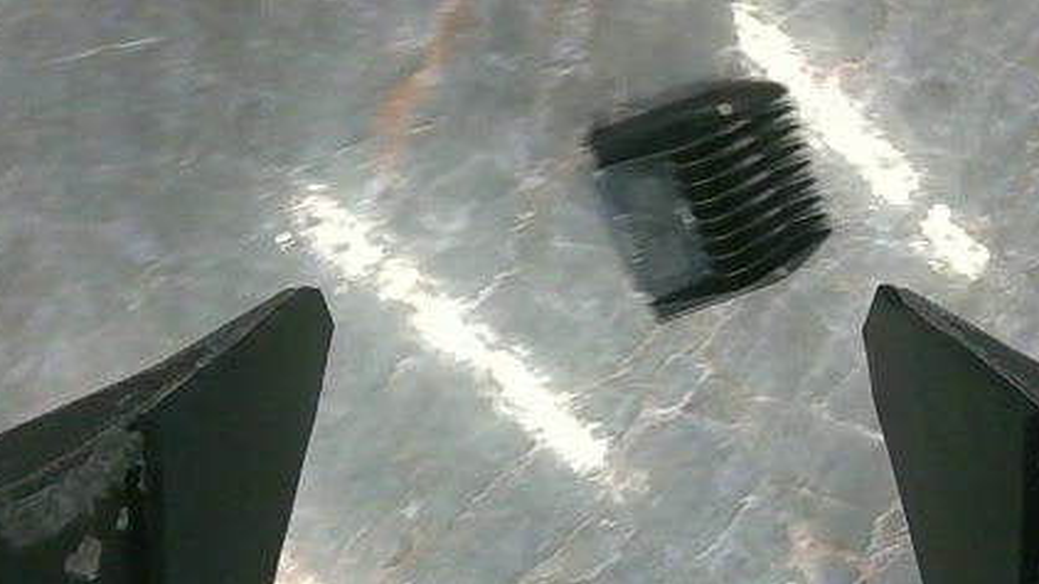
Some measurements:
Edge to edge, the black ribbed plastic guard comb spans 0.051 metres.
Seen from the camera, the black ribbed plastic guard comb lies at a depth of 0.226 metres.
